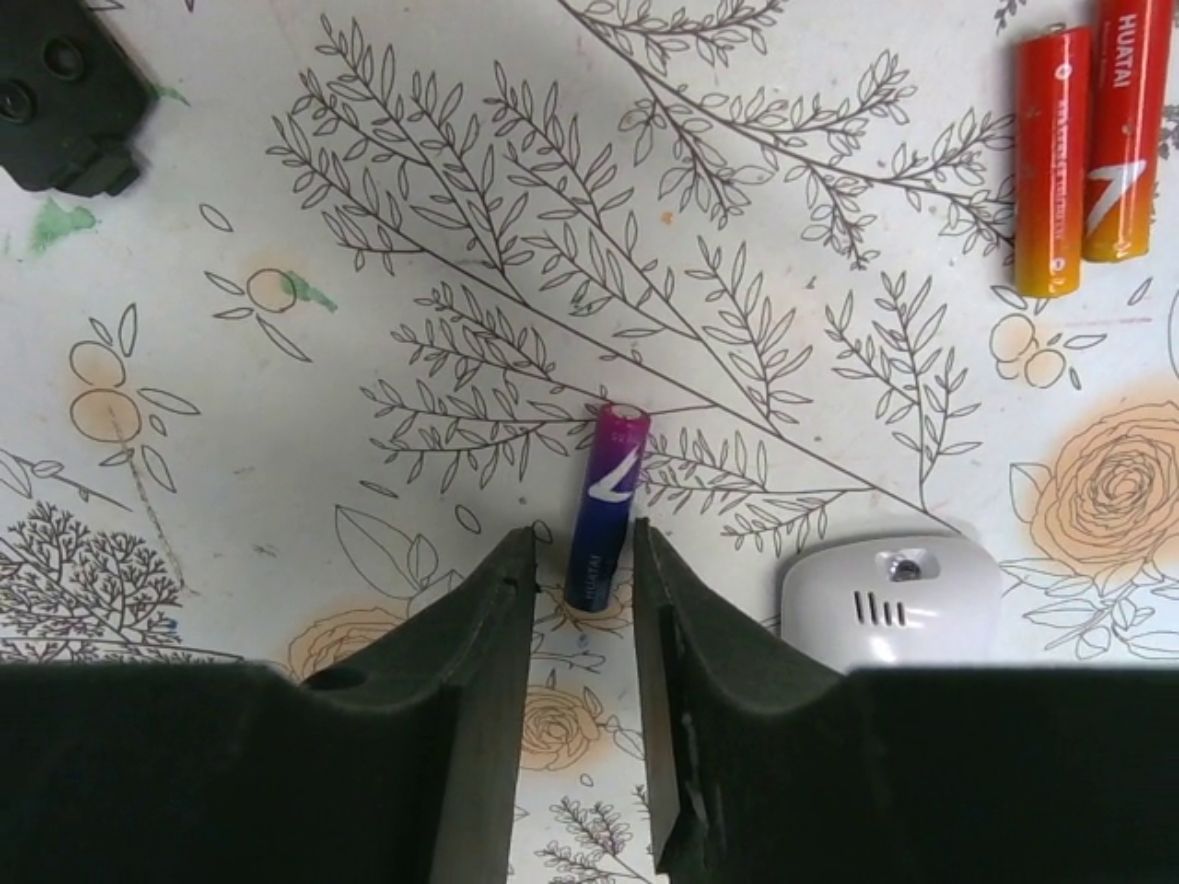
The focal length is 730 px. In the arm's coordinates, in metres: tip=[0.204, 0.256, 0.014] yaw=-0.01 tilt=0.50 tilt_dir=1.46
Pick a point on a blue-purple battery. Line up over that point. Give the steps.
Blue-purple battery: pixel (619, 433)
Going straight down, the gripper lands at: (583, 543)
Gap right in the image ≈ 0.008 m
Gap up in the image ≈ 0.024 m
Image right, in the arm's axes = (cos(yaw), sin(yaw)) = (cos(-0.01), sin(-0.01)) = (1.000, -0.010)
Image up, in the arm's axes = (-sin(yaw), cos(yaw)) = (0.010, 1.000)
Move = gap right * image right + gap up * image up = 0.008 * (1.000, -0.010) + 0.024 * (0.010, 1.000) = (0.008, 0.024) m
New position = tip + move = (0.204, 0.256) + (0.008, 0.024) = (0.212, 0.280) m
Distance to move = sqrt(0.008^2 + 0.024^2) = 0.025 m
Lined up already (within 0.02 m)? 0.025 >= 0.02, so no
